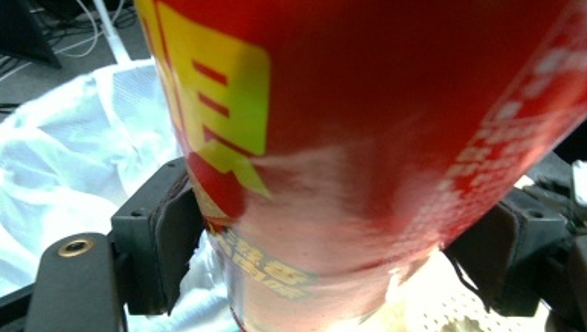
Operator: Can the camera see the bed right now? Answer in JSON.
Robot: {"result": false}
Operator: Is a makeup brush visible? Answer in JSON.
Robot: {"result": false}
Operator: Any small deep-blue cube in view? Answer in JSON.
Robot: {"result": false}
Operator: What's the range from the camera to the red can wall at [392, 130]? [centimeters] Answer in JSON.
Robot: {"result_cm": 4.1}
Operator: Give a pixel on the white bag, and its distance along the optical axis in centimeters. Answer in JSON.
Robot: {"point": [58, 166], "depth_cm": 28.0}
